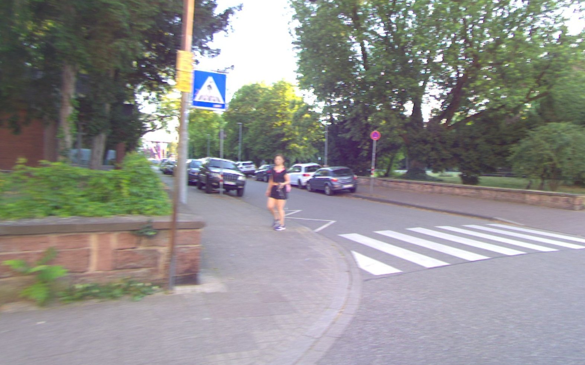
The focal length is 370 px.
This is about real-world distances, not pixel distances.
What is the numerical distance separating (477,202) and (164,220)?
525 inches

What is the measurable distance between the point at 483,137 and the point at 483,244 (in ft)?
42.2

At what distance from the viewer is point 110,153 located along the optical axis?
64.8ft

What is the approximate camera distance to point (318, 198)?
16259mm

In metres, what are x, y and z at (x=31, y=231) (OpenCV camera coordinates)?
(-2.44, 0.44, 3.55)

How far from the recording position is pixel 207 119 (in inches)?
1510

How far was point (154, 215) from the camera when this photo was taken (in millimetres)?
4384

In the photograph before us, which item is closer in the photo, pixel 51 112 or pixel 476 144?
pixel 51 112

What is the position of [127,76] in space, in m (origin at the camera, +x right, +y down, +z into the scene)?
(-6.79, -4.23, 15.33)

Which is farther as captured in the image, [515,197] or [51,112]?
[515,197]

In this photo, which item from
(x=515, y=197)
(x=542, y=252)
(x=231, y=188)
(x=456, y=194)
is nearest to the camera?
(x=542, y=252)

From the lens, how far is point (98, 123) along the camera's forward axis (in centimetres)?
1236

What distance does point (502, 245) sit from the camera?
7294mm

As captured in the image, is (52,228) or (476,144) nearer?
(52,228)

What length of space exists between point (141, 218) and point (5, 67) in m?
7.99

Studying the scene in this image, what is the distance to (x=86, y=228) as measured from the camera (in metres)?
3.75

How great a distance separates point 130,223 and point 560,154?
15437mm

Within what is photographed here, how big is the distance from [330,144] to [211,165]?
14410mm

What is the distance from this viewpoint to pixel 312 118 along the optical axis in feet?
115

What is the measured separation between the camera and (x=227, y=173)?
1722 cm

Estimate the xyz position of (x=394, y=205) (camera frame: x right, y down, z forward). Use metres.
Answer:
(4.16, 0.88, 14.83)

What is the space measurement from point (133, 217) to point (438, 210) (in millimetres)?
11491

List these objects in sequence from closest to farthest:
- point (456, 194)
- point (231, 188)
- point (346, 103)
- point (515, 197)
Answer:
point (515, 197) < point (456, 194) < point (231, 188) < point (346, 103)
